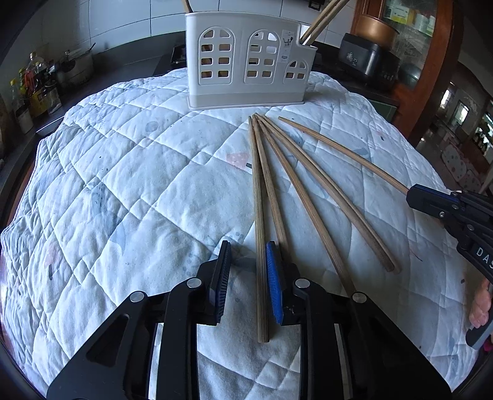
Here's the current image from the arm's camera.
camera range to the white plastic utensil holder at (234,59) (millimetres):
195
